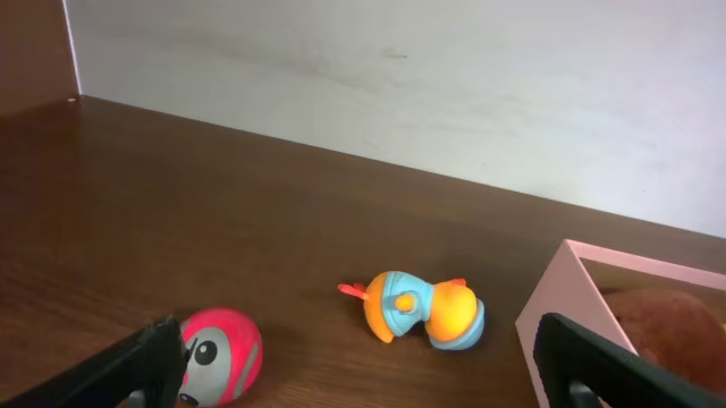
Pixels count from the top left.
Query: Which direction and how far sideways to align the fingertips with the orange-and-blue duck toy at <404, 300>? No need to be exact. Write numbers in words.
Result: right thirty-one millimetres
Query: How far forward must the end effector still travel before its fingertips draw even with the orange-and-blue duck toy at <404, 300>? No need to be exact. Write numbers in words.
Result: one hundred fifty millimetres
